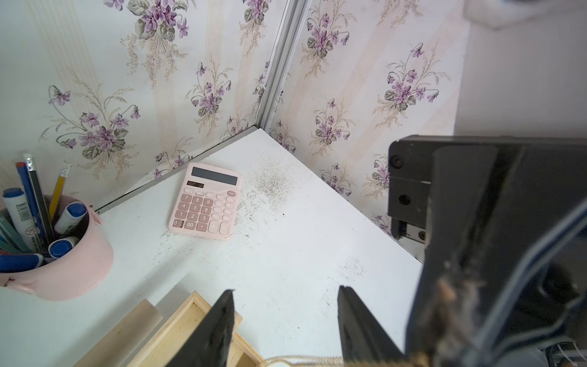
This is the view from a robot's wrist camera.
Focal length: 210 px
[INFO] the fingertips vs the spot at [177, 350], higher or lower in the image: Higher
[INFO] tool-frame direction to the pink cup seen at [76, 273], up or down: Down
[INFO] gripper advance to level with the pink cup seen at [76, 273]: 12.1 centimeters
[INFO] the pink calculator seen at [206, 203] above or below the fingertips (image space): Above
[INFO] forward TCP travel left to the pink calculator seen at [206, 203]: 30.2 centimeters
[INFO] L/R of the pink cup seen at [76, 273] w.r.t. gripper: Left
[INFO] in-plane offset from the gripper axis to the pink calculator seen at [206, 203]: Left: 17.5 centimeters; down: 14.6 centimeters
